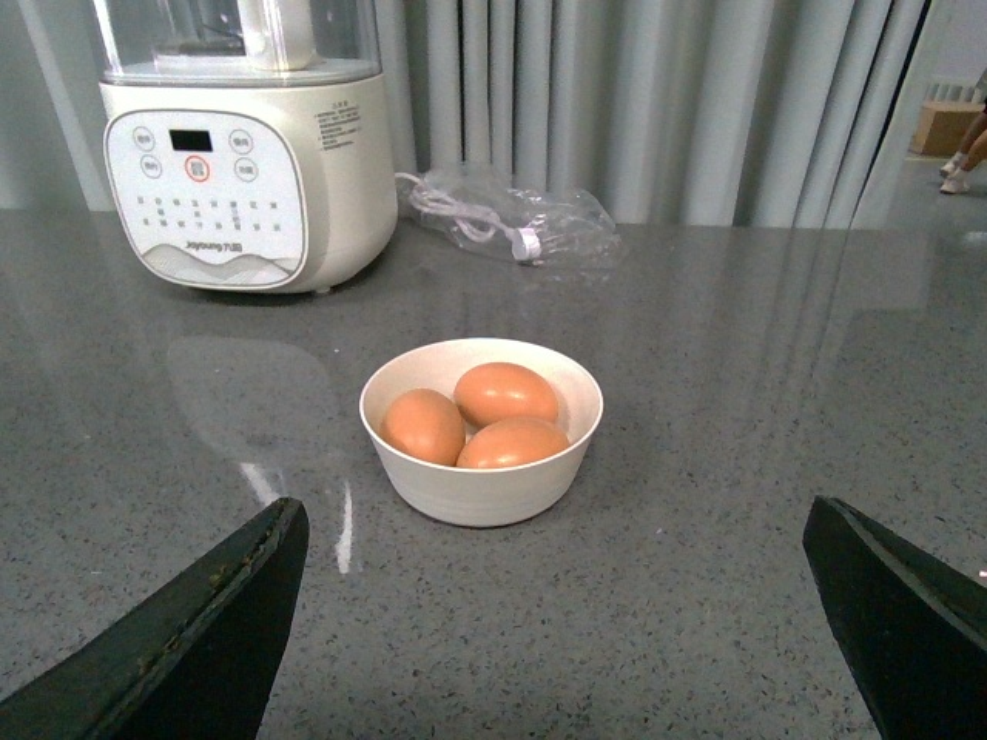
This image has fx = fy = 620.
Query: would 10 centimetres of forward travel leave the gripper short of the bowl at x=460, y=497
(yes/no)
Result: Yes
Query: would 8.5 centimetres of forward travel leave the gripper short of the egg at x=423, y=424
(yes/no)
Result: Yes
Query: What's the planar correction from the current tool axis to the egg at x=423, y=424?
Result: The sideways and vertical offset from the gripper's axis to the egg at x=423, y=424 is 42 millimetres left and 96 millimetres down.
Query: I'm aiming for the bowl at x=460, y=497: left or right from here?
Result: Pretty sure it's left.
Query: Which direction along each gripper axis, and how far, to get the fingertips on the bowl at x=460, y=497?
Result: Move the gripper 24 millimetres left, 112 millimetres down and 132 millimetres forward.
